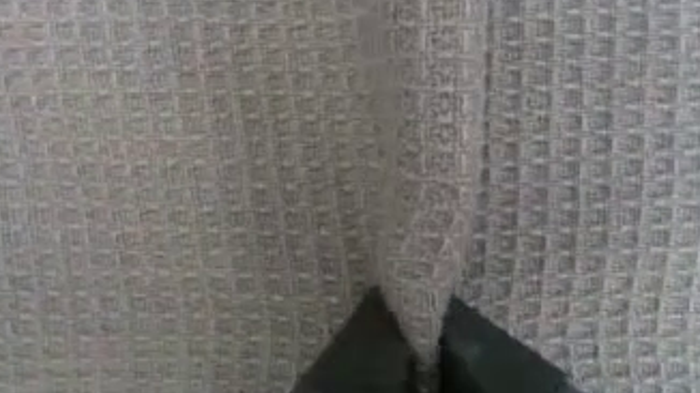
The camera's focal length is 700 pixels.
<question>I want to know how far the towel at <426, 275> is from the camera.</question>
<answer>It's about 9.8 cm away.</answer>
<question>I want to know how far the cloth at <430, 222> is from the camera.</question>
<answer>It's about 9.9 cm away.</answer>
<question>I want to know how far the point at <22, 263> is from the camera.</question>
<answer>It's about 10.3 cm away.</answer>
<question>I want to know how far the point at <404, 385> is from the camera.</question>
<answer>It's about 7.6 cm away.</answer>
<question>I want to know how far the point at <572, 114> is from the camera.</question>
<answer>It's about 10.3 cm away.</answer>
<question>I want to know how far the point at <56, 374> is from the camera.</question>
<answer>It's about 10.4 cm away.</answer>
